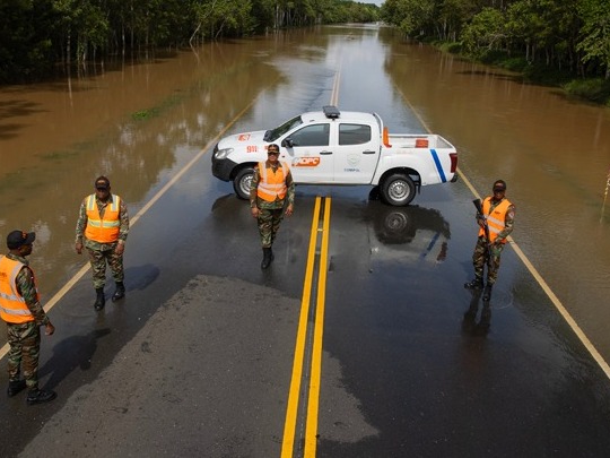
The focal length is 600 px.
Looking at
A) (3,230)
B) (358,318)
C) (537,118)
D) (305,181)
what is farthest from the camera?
(537,118)

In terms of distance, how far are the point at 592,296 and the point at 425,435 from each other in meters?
4.78

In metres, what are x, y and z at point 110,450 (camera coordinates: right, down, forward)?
(-1.75, 1.98, 5.31)

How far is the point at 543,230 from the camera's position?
12059 millimetres

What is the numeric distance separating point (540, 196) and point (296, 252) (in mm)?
7200

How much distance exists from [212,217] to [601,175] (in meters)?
11.3

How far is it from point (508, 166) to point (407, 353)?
1149 centimetres

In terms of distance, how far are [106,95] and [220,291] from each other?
2247 cm

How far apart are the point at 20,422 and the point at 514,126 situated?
73.5 feet

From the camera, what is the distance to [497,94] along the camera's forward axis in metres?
34.6

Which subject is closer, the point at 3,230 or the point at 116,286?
the point at 116,286

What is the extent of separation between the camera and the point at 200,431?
5593 mm

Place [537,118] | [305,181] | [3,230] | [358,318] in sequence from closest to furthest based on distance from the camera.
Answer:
[358,318], [3,230], [305,181], [537,118]

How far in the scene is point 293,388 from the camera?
20.9ft

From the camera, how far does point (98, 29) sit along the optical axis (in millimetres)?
38443

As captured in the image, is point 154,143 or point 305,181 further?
point 154,143

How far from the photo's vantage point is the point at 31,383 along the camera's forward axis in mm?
5849

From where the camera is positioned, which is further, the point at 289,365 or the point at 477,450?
the point at 289,365

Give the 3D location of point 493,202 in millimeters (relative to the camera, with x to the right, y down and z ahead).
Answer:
(2622, -363, 8492)

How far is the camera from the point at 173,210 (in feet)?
39.5

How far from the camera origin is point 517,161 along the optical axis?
18028 millimetres

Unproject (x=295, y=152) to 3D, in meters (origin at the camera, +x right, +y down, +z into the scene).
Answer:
(-0.20, -1.58, 12.35)

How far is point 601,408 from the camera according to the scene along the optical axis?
21.0 ft
